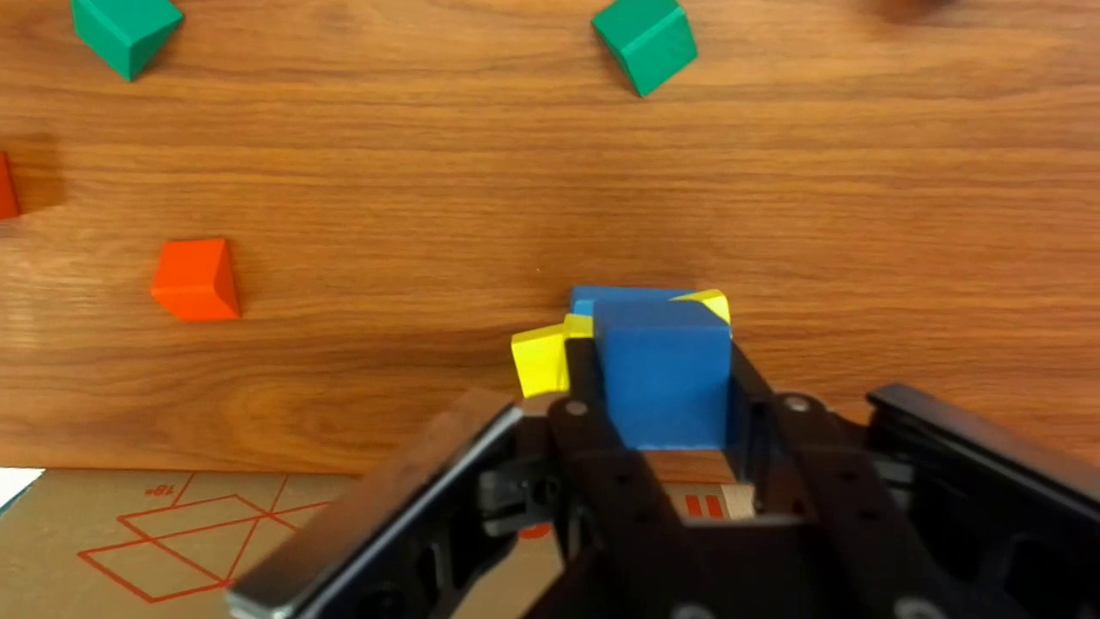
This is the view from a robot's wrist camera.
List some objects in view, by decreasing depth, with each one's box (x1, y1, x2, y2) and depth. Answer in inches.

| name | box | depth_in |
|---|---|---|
| brown cardboard box | [0, 470, 749, 619] | 12.2 |
| orange cube | [151, 239, 241, 322] | 11.3 |
| yellow cube | [511, 324, 568, 397] | 10.6 |
| yellow cube | [673, 289, 731, 323] | 10.3 |
| green cube | [592, 0, 698, 96] | 10.0 |

